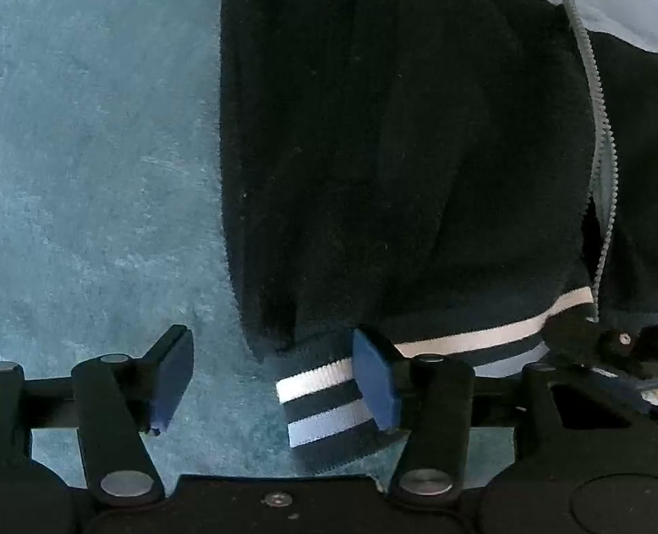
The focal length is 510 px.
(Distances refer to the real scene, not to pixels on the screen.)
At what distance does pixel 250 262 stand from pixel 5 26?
6.27 inches

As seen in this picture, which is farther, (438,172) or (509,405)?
(438,172)

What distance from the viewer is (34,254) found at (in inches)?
6.76

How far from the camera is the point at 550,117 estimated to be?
0.704ft

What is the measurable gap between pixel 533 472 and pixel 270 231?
0.453 ft

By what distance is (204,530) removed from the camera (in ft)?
0.177

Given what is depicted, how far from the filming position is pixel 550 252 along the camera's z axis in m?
0.203

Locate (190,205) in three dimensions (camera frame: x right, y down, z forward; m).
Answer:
(-0.054, -0.024, 0.194)

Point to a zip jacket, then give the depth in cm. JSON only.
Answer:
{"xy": [395, 137], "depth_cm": 20.0}

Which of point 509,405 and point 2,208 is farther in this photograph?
point 2,208

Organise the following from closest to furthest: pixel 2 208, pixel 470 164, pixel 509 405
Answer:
pixel 509 405, pixel 2 208, pixel 470 164

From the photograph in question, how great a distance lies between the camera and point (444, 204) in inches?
7.93

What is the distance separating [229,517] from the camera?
0.057 m

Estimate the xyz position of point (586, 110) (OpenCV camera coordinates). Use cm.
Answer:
(12.7, -7.2, 21.7)

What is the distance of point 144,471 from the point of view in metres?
0.063

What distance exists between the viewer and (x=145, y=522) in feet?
0.176

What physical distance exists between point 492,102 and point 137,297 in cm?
17.4

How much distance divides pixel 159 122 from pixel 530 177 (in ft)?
0.524
